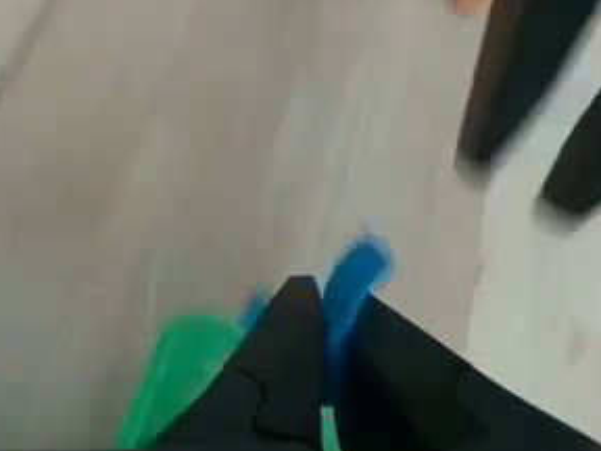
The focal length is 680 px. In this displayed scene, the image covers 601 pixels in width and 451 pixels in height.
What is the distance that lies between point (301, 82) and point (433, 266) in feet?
0.292

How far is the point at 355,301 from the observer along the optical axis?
9.6 centimetres

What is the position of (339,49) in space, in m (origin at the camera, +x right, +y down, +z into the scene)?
(0.016, -0.075, 0.286)

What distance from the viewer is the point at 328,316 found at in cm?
9.2

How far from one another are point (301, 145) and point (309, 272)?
51 mm

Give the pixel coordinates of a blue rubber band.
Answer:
[359,268]

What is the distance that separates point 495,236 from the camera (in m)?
0.285

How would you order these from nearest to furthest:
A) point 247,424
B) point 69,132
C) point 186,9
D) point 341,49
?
point 247,424 < point 69,132 < point 186,9 < point 341,49

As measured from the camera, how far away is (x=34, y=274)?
0.206 metres

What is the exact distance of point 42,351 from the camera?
200mm

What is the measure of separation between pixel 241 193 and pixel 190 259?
0.106 feet

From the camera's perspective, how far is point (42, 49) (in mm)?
231

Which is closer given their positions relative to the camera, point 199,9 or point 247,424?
point 247,424

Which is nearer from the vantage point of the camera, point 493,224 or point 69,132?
point 69,132

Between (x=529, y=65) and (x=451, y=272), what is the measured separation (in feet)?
0.580

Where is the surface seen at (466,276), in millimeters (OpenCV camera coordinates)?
(65, 20, 272)

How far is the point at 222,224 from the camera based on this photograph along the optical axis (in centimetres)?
23.7

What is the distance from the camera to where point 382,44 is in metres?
0.297
